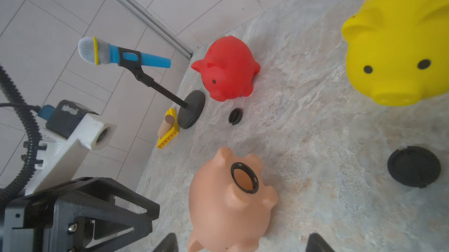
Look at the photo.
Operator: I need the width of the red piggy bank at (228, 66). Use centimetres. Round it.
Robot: Around 11 centimetres across.
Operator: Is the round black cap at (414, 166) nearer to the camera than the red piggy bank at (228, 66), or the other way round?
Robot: The round black cap sits closer.
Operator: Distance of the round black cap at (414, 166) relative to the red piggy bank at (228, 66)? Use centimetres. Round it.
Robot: The distance is about 29 centimetres.
